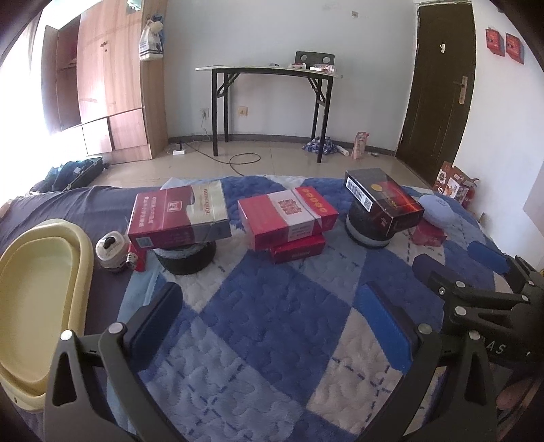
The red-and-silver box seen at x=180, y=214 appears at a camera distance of 16.7 cm.
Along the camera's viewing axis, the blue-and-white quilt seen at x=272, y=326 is 16.9 cm out.
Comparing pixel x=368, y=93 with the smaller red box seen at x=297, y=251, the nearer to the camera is the smaller red box seen at x=297, y=251.
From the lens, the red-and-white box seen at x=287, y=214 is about 20.7 cm away.
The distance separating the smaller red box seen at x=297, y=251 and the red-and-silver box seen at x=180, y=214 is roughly 12.0 cm.
